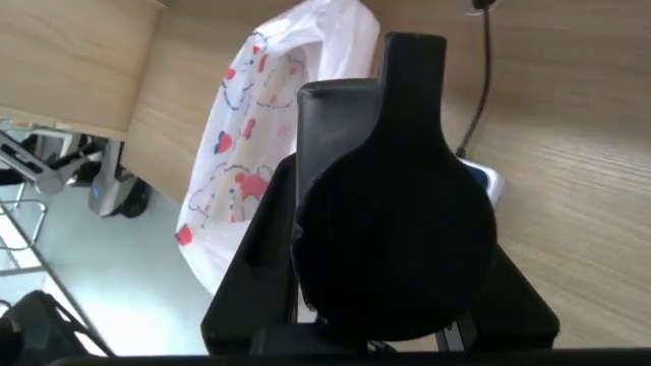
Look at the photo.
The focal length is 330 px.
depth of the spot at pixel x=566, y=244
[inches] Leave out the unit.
11.2
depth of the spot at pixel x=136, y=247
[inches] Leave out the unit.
69.4
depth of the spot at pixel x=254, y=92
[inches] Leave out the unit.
16.3
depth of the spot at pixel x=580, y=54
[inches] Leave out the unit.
11.7
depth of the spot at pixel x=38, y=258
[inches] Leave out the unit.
87.5
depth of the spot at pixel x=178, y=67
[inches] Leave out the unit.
24.7
